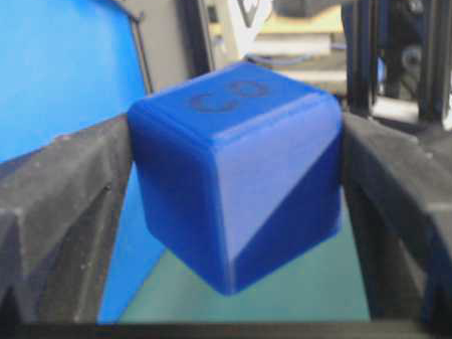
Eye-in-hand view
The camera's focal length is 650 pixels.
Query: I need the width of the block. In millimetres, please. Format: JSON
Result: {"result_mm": 50}
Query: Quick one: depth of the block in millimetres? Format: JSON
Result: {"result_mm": 130}
